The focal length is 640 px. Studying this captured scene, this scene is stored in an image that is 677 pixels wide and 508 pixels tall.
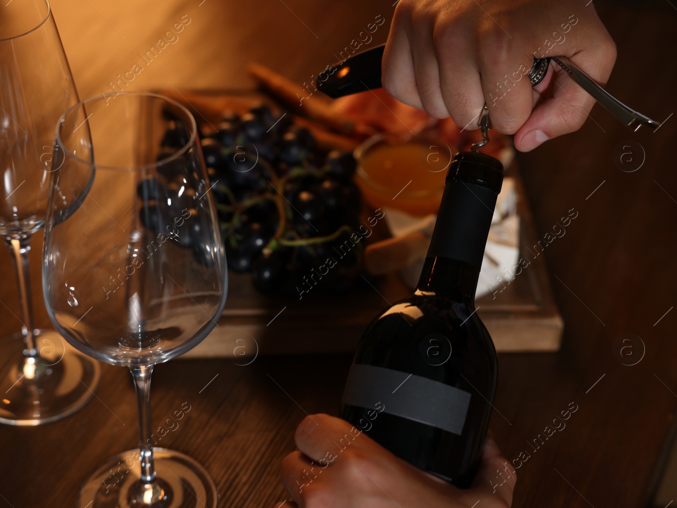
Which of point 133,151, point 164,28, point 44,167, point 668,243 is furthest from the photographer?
point 164,28

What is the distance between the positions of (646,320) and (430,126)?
0.38 m

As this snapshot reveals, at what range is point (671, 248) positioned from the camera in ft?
2.59

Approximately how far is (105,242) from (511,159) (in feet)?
1.87

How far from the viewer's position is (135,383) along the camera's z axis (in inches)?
21.1

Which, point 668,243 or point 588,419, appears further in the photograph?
point 668,243

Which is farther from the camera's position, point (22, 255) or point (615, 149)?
point (615, 149)

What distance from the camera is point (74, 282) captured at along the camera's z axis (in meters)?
0.43

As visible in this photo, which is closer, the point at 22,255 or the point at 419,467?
the point at 419,467

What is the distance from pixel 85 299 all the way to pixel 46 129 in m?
0.17

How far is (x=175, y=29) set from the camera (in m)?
1.11

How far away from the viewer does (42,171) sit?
1.73ft

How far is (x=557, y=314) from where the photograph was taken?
666 millimetres

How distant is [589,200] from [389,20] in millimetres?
512

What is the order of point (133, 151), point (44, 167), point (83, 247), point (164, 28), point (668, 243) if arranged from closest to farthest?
point (83, 247) < point (44, 167) < point (133, 151) < point (668, 243) < point (164, 28)

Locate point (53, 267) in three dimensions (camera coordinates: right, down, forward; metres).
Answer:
(-0.19, 0.01, 0.42)

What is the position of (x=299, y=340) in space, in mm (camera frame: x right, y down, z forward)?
(-40, 88, 655)

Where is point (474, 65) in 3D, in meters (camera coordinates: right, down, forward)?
(0.10, -0.14, 0.49)

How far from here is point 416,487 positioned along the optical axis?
16.9 inches

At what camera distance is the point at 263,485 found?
550 millimetres

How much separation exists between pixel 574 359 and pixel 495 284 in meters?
0.11

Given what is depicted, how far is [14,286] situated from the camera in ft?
2.28

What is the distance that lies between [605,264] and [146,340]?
1.80ft
